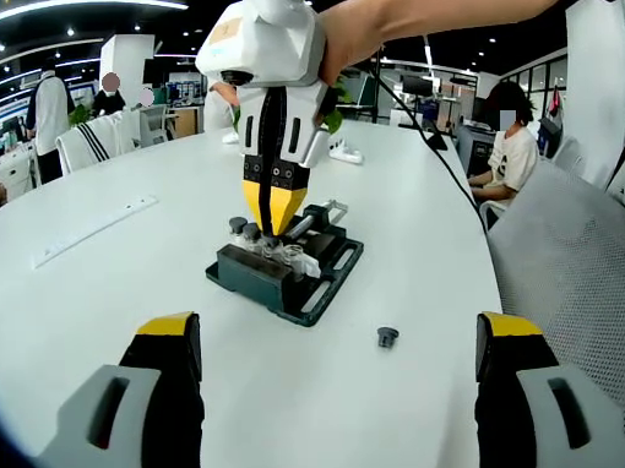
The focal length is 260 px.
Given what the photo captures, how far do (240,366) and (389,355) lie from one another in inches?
4.78

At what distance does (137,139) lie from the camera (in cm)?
87.1

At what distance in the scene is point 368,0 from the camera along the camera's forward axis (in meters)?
0.135

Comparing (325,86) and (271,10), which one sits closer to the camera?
(271,10)

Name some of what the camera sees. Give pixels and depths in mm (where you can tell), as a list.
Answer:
- white power strip (94, 228)
- dark vise (297, 275): 236 mm

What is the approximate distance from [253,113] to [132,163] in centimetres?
73.6

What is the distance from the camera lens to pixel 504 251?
309 mm

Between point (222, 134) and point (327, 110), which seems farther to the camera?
point (222, 134)

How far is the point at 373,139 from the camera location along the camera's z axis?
1.078 meters

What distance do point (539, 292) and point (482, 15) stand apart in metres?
0.302

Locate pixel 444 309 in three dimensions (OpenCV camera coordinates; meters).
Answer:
(0.136, 0.083, 0.239)

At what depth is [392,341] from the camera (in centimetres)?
20.1

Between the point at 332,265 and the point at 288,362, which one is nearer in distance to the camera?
the point at 288,362

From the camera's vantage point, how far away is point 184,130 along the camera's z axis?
3918mm

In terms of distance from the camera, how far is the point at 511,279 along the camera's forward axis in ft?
0.887

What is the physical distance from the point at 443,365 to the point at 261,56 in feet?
0.864

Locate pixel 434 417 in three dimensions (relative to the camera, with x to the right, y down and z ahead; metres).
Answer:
(0.085, 0.139, 0.140)

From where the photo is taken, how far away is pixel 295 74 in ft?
0.465
